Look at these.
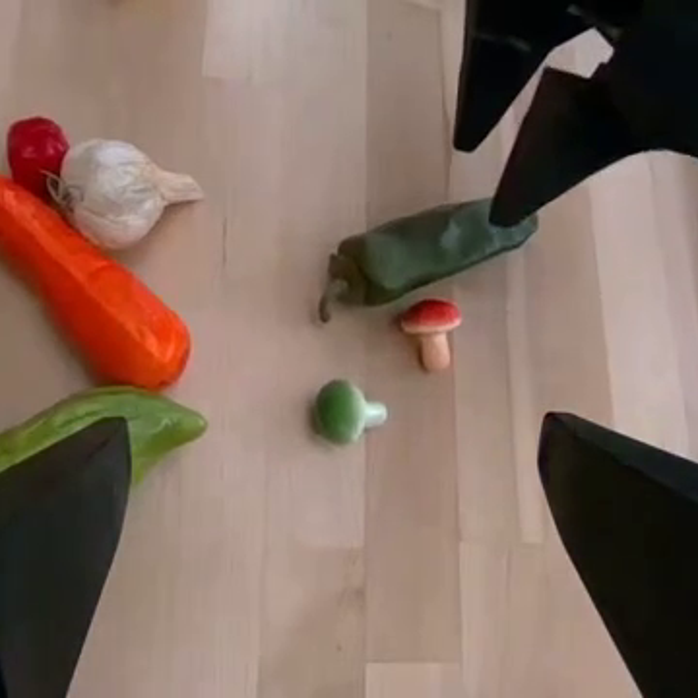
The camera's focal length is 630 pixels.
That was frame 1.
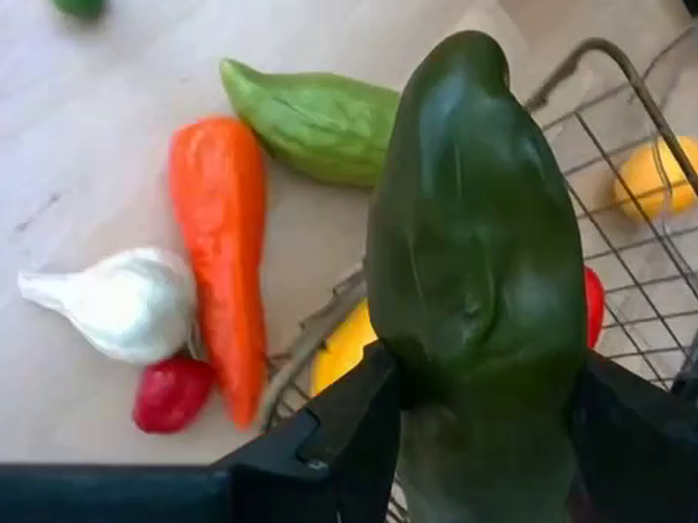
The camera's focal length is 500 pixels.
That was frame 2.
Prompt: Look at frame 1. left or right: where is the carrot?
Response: left

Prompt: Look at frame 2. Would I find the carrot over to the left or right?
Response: left

